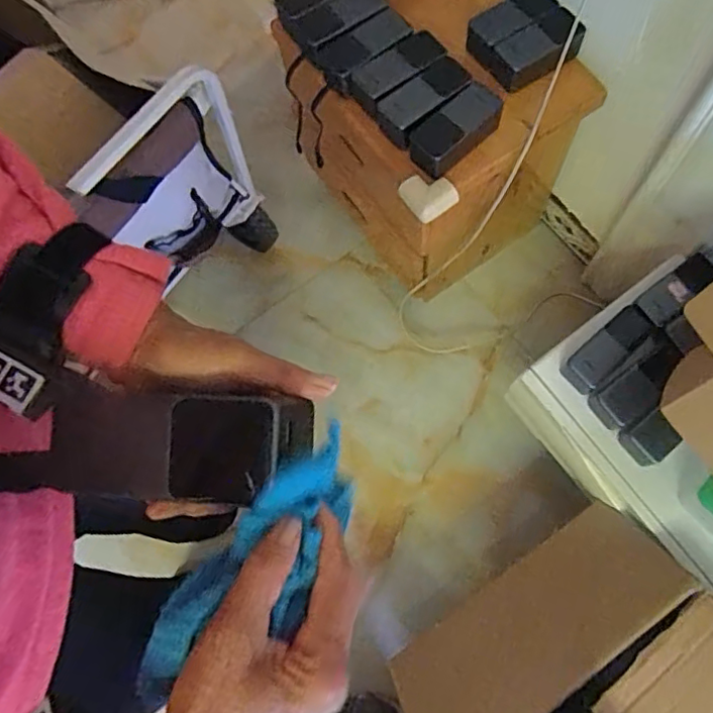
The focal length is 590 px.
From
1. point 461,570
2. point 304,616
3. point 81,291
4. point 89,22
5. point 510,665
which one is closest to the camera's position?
point 304,616

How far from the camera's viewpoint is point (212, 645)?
0.860 feet

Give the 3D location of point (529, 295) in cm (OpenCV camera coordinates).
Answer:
(36.8, -13.0, 119.6)

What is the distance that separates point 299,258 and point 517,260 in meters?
0.47

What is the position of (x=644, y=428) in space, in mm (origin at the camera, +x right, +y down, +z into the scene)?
(389, 95, 755)

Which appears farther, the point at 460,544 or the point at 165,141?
the point at 460,544

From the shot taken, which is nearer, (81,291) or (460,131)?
(81,291)

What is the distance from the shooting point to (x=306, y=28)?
2.698 feet

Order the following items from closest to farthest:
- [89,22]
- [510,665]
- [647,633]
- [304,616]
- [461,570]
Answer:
[304,616]
[647,633]
[510,665]
[461,570]
[89,22]

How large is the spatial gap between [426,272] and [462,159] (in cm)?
28.0

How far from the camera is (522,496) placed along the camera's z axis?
1.05 meters

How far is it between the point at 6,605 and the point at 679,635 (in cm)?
67.5

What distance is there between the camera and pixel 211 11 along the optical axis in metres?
1.49

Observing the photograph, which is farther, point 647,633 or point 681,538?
point 681,538

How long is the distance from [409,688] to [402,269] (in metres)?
0.66

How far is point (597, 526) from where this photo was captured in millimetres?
805

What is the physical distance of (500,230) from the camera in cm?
117.0

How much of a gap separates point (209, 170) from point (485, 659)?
2.615 feet

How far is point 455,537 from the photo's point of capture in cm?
106.8

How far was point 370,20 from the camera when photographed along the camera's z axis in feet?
2.68

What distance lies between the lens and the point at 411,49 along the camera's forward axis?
79.6 centimetres

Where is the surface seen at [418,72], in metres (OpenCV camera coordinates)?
(0.088, -0.385, 0.778)

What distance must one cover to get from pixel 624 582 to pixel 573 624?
0.09 m
